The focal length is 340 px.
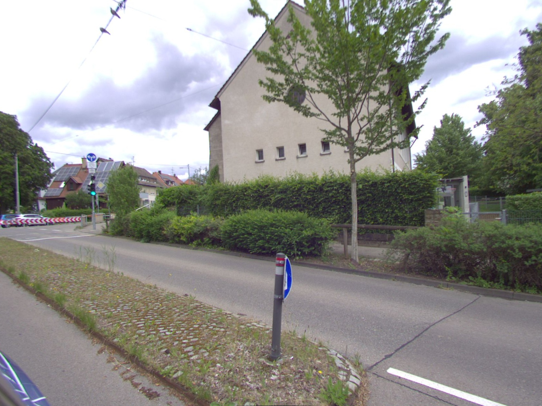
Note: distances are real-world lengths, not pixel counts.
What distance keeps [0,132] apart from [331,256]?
214ft

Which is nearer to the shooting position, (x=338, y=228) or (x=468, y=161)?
(x=338, y=228)

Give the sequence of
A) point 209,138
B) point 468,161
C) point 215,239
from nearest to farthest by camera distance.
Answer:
point 215,239
point 209,138
point 468,161

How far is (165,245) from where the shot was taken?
550 inches

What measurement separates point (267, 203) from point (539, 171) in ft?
86.9

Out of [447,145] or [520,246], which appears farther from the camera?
[447,145]

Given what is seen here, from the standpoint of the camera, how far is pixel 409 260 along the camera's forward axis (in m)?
8.20

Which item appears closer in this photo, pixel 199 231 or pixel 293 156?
pixel 199 231

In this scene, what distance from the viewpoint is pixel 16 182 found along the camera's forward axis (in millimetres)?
55137

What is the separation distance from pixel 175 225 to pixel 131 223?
14.0 ft

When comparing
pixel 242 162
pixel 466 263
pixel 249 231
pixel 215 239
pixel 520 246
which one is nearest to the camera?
pixel 520 246

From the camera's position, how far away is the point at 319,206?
1304cm

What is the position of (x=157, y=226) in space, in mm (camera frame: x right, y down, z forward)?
(-4808, 961, 14456)

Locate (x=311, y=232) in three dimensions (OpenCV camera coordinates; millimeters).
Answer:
(1062, 751, 8821)

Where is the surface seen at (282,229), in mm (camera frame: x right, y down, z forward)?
(318, 714, 9321)

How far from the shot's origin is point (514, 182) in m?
29.0

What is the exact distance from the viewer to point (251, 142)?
80.2 feet

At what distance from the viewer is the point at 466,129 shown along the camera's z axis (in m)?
44.2

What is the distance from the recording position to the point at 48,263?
9.00 meters

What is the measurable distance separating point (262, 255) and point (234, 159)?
52.2 ft

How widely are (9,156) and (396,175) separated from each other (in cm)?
6357

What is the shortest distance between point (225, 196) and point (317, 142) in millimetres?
8231

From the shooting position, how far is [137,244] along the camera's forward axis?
1528 centimetres
